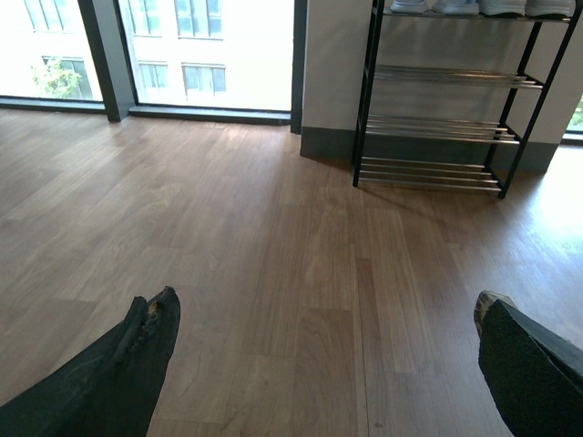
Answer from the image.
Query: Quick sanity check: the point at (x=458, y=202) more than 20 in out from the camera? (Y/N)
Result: Y
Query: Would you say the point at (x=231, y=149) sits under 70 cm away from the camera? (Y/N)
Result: N
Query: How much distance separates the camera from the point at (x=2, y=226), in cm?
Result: about 98.9 cm
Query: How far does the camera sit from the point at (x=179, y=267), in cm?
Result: about 85.8 cm
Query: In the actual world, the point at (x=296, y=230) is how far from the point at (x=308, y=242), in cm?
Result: about 5.9 cm
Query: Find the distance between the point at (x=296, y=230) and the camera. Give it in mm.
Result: about 985 mm
